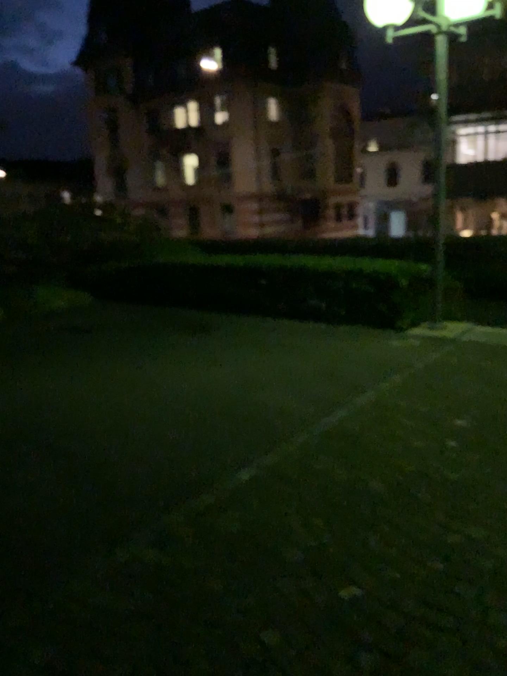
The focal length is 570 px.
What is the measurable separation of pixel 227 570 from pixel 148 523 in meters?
0.56

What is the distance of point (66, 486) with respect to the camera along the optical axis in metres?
3.20

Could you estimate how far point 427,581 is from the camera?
229 centimetres

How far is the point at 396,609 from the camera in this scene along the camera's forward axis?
7.00ft

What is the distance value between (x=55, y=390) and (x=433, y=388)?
3.17m

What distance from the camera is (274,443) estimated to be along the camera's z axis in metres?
3.66

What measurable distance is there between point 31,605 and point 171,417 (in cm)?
204

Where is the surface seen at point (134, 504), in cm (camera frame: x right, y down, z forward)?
(-61, 90, 297)

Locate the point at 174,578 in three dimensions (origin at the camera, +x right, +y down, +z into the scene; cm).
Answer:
(-32, 102, 237)

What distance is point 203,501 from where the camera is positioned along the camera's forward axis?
2.97 meters

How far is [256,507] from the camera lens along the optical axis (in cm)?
290

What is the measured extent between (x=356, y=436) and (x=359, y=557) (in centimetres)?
131

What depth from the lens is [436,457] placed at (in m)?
3.38

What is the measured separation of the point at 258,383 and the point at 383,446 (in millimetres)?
1599

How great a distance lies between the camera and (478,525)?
8.68 feet

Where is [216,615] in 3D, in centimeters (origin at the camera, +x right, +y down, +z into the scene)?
(-13, 106, 214)

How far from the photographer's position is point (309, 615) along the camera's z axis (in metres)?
2.12
